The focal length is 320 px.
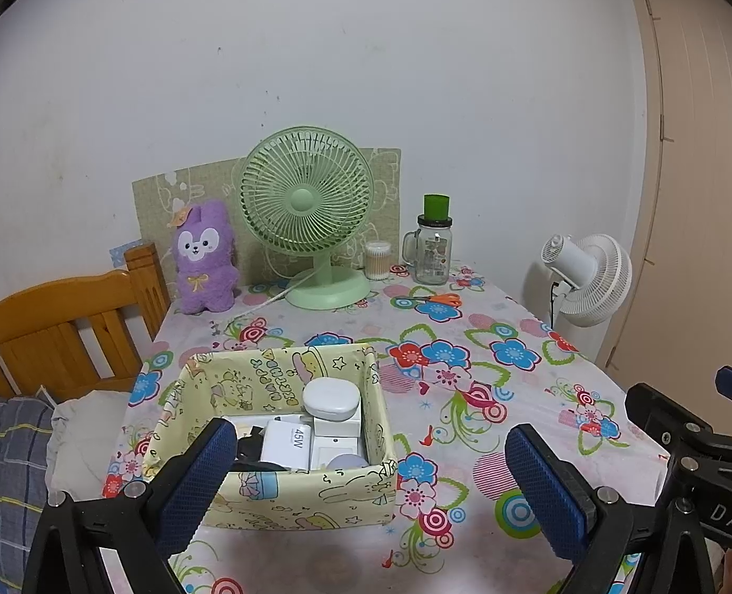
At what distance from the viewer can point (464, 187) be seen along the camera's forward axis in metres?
0.753

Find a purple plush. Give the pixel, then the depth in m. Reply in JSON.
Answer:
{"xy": [205, 258], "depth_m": 0.558}

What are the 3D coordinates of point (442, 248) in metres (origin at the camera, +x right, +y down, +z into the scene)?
(0.155, -0.100, 0.647)

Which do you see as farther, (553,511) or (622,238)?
(622,238)

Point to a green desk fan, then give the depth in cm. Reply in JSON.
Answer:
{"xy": [309, 213], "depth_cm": 47.1}

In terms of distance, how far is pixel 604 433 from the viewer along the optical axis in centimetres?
29.6

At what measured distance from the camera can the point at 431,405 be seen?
1.200 ft

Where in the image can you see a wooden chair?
(54,329)

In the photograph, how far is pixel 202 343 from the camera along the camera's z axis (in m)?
0.494

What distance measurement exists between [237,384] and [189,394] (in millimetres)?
56

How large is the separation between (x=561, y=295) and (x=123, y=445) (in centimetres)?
101.2

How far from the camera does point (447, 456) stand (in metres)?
0.300

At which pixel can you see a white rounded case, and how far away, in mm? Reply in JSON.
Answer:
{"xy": [332, 402], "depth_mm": 281}

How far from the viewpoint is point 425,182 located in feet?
2.377

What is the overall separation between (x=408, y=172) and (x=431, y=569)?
0.723 m

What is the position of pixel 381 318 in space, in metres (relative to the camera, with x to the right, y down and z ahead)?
(0.026, 0.036, 0.556)

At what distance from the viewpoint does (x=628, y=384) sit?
1052 mm

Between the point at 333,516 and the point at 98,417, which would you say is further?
the point at 98,417

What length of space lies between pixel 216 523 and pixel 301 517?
8.8 cm

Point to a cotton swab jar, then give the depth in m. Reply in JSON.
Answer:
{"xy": [378, 259], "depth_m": 0.690}

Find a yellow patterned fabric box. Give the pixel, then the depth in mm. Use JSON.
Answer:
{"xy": [281, 503], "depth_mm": 187}

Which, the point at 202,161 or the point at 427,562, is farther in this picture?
the point at 202,161

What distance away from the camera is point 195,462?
7.5 centimetres
